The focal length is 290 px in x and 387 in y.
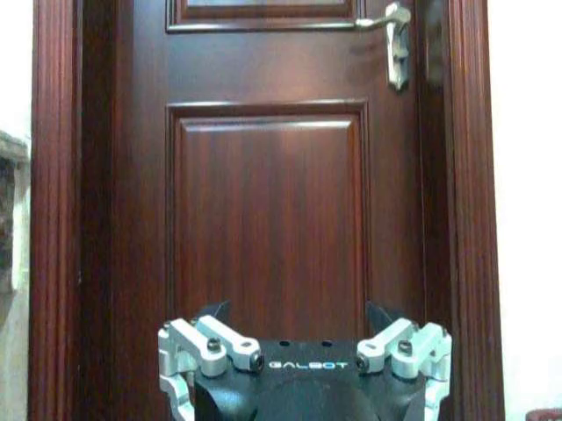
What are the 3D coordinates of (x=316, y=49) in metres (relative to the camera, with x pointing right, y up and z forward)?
(0.069, 0.272, 0.620)

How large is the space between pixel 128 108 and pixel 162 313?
0.335 m

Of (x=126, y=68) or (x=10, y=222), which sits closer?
(x=10, y=222)

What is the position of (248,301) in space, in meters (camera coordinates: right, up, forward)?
(-0.077, -0.135, 0.594)

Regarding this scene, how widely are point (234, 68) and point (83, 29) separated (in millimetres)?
280

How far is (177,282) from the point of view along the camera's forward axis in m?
0.591

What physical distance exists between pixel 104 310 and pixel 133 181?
0.668 feet

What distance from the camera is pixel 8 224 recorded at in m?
0.474

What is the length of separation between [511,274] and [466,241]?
4.14 inches

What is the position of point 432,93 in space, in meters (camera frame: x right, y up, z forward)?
(0.294, 0.183, 0.563)

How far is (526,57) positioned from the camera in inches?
20.91

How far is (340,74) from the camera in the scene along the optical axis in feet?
2.029

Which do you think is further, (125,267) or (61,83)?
(125,267)

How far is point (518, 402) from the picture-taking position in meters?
0.493

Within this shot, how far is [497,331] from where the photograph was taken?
0.470 metres

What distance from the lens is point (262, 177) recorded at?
605mm

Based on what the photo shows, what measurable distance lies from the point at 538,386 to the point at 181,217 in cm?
70.6

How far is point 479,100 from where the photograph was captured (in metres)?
0.500

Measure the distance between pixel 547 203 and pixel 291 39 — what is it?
0.551 metres

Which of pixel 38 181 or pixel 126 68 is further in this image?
pixel 126 68

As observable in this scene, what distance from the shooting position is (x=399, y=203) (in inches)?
23.90
